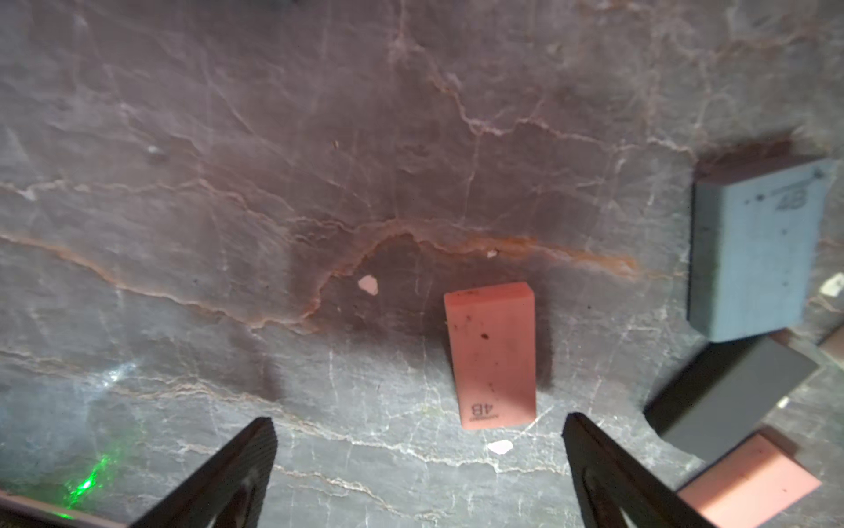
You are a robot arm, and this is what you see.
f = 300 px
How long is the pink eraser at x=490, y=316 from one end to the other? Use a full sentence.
In real life, the pink eraser at x=490, y=316 is about 4.5 centimetres long.
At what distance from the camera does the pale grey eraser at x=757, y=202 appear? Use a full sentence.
From where the picture was taken, the pale grey eraser at x=757, y=202 is about 7.3 centimetres away.
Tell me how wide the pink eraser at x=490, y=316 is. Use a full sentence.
The pink eraser at x=490, y=316 has a width of 2.4 centimetres.
